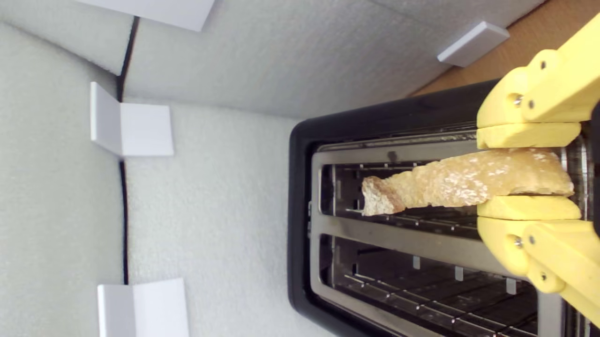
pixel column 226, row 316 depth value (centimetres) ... 42.7
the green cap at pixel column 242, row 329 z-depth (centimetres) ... not in frame
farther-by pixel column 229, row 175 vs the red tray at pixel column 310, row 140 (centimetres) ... not in view
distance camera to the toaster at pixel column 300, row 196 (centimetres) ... 40.9
